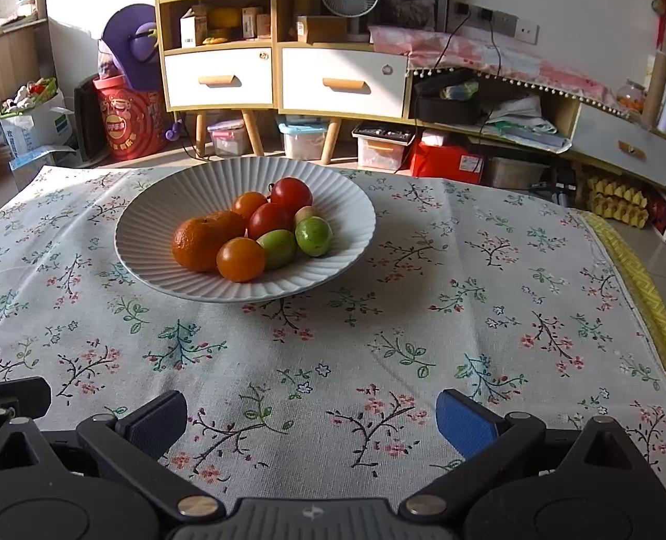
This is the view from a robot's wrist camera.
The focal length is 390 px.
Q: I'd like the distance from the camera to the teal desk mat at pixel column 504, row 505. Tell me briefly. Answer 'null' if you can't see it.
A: null
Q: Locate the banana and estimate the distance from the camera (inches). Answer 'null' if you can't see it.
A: null
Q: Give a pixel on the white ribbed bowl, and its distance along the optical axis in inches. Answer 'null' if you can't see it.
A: column 158, row 221, 12.1 inches
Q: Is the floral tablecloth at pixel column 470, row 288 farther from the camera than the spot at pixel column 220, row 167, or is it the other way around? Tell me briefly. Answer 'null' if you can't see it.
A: The spot at pixel column 220, row 167 is the more distant one.
